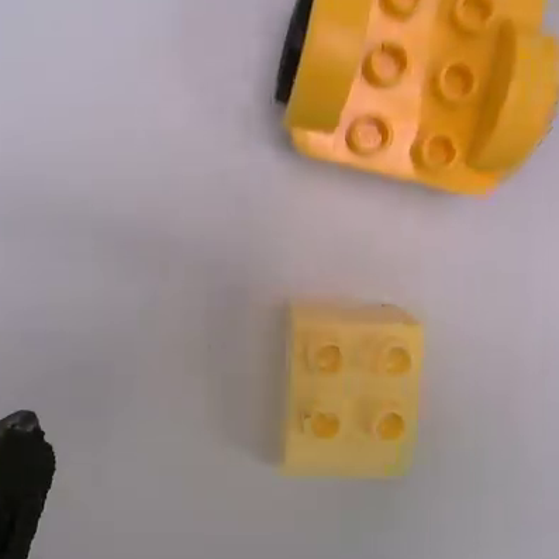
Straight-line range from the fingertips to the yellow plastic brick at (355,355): 4.0 centimeters.
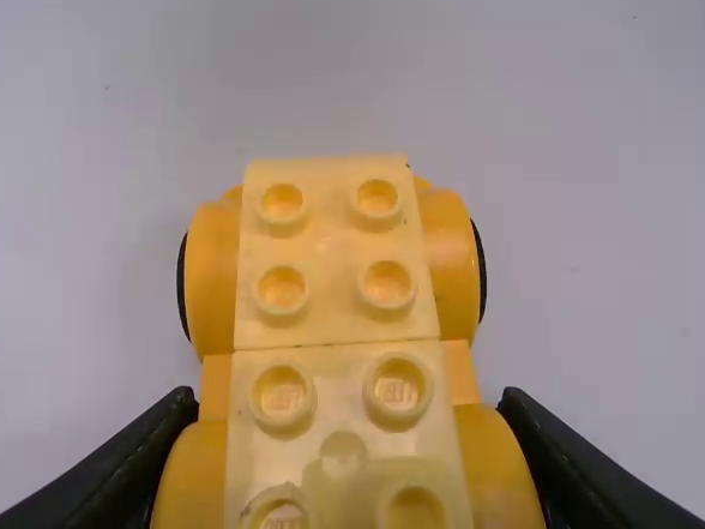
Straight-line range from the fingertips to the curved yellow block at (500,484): 3.5 centimeters.
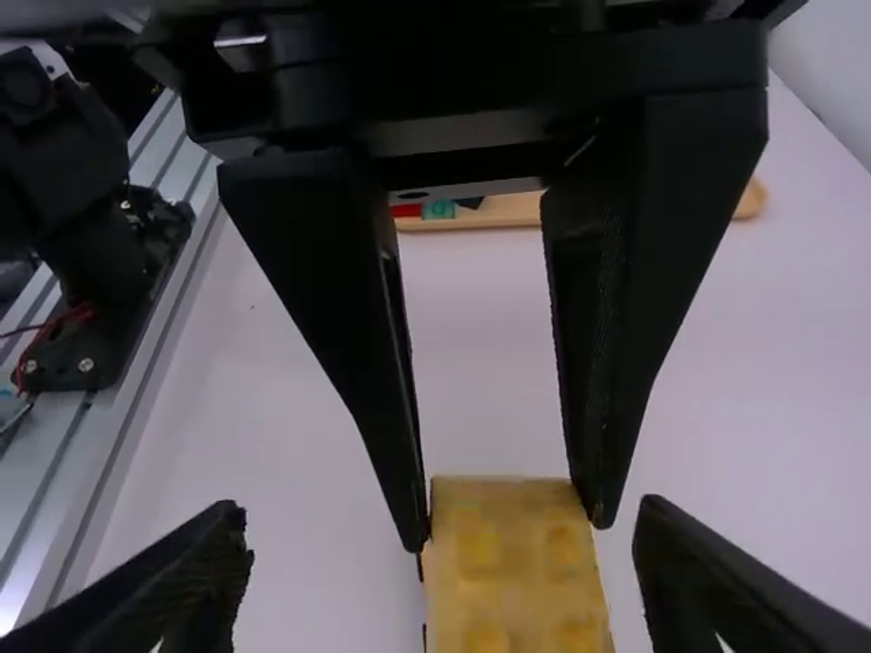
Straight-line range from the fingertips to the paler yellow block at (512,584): 1.7 centimeters.
